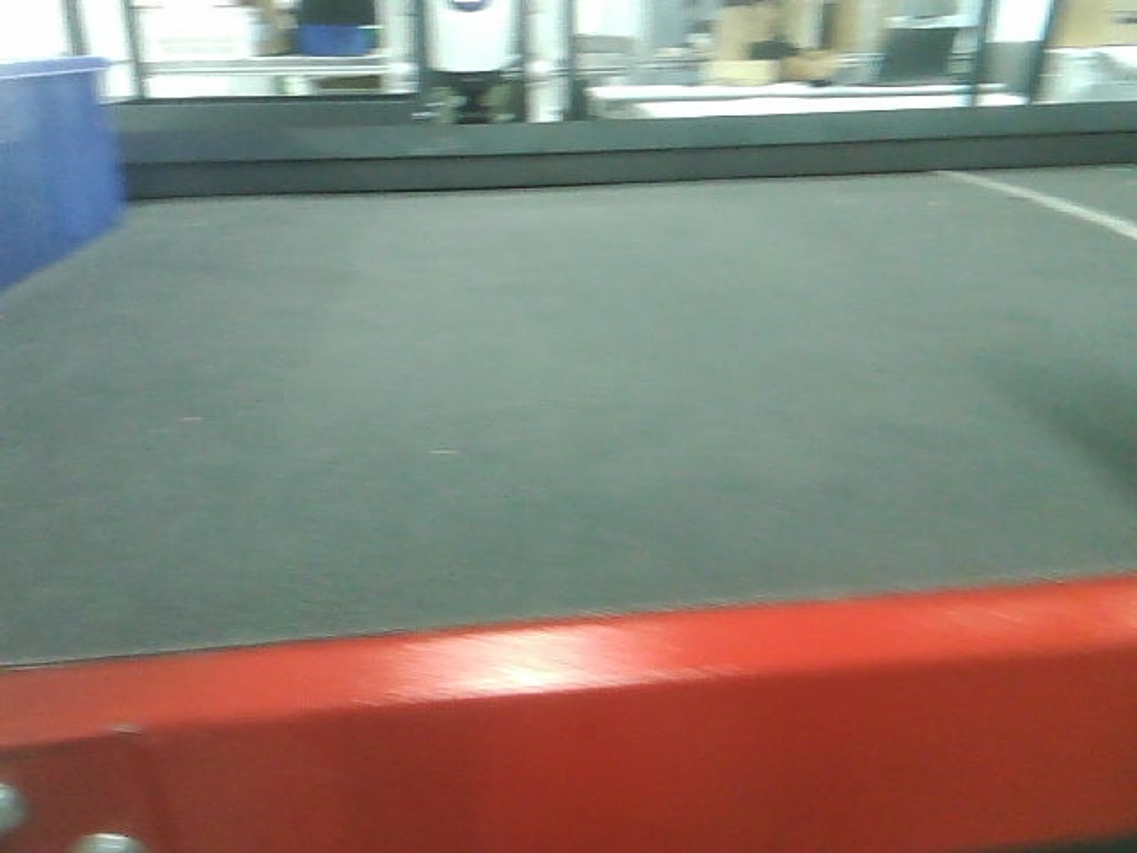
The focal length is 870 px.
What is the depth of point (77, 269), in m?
0.807
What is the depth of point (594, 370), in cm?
55.4
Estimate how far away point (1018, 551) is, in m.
0.339
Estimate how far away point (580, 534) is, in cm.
36.5
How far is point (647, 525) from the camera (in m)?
0.368
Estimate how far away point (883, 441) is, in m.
0.438
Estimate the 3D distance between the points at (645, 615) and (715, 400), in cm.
20.9
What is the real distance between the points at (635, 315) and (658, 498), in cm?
29.1
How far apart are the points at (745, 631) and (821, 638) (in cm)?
2.6
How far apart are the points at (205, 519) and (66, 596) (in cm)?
6.7
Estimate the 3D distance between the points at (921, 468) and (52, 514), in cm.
39.6
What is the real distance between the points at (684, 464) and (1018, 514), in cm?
14.4
